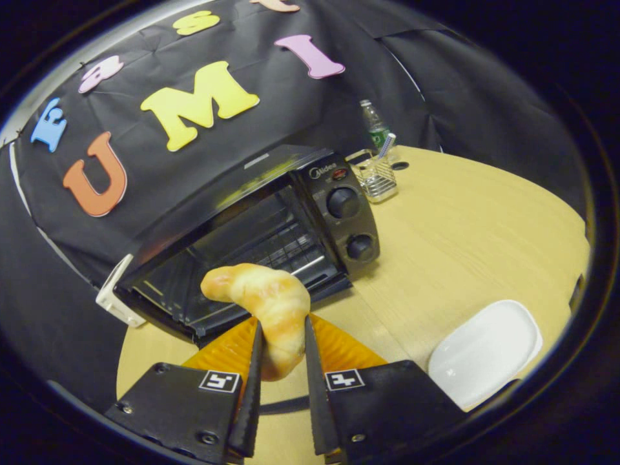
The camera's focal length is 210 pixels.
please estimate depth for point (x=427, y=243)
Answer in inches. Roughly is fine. 12 in
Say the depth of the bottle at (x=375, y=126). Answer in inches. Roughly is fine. 19 in
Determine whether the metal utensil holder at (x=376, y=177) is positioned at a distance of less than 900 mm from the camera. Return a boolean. true
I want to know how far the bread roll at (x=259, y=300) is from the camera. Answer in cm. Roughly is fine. 13 cm
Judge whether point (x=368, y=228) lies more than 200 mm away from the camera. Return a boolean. true
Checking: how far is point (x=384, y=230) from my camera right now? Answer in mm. 375 mm
